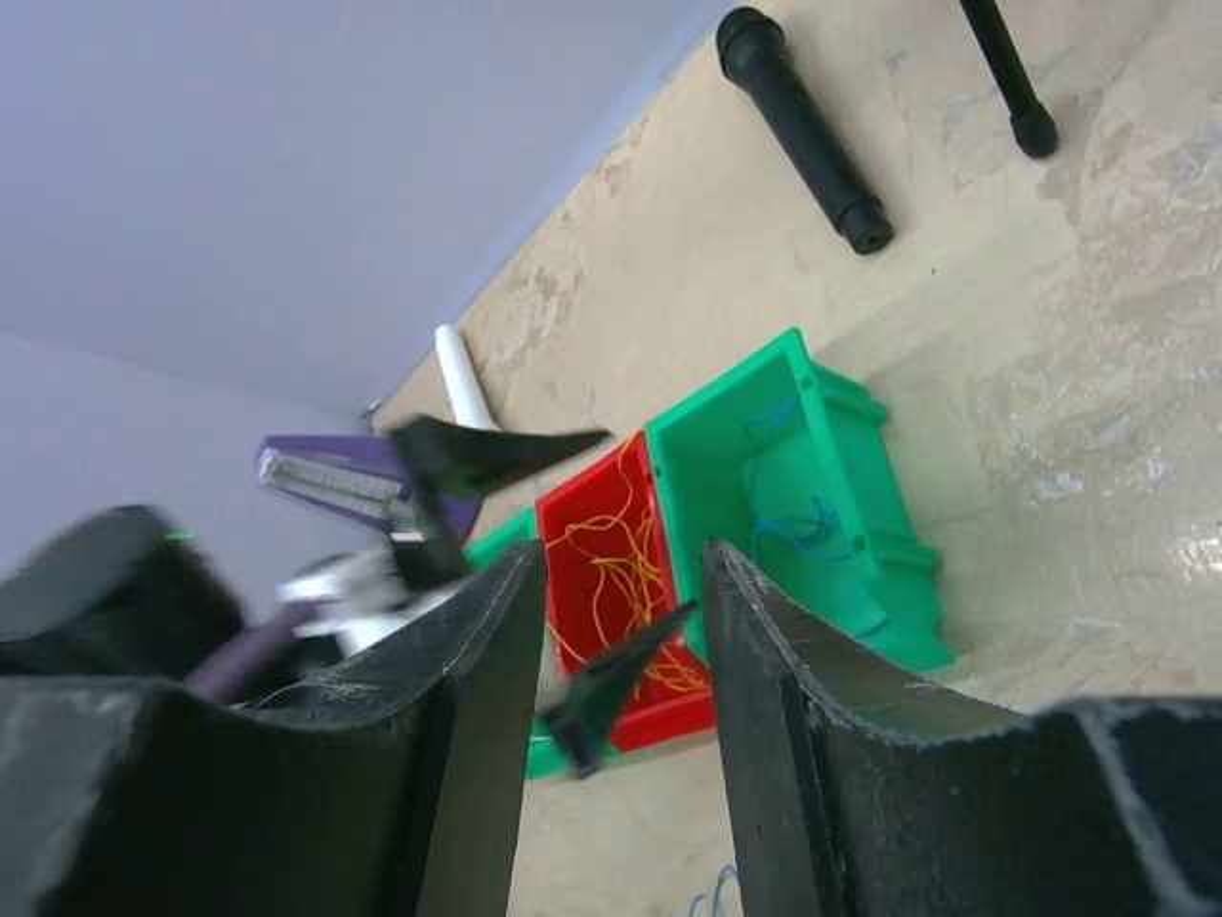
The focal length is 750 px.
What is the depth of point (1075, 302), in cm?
36.7
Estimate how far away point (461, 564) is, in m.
0.254
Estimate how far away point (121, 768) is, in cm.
3.2
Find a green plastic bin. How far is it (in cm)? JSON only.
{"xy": [770, 459], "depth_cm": 48.9}
